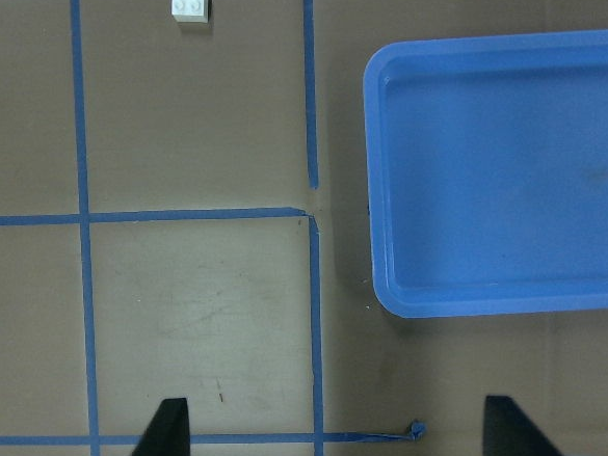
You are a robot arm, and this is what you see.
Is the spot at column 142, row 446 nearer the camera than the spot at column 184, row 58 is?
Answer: yes
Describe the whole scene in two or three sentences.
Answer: A brownish-beige surface is marked with a grid of thin blue lines. A shallow blue tray sits at the right, partly cut off by the edge of the photo, and a small white block lies near the top. Two dark gripper tips poke in at the bottom.
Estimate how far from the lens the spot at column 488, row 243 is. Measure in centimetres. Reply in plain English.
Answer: Estimated at 49.6cm.
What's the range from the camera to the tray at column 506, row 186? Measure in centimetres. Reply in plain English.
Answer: Around 49.3cm.
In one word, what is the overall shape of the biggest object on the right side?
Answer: Rectangular
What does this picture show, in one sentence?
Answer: It shows a view from above of a tan surface with blue lines, an empty-looking blue tray and a small white block, with dark gripper tips at the bottom edge.
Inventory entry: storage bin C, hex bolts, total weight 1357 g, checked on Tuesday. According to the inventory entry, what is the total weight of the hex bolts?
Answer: The hex bolts weigh 1357 g in total.
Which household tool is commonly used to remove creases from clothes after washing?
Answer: An iron
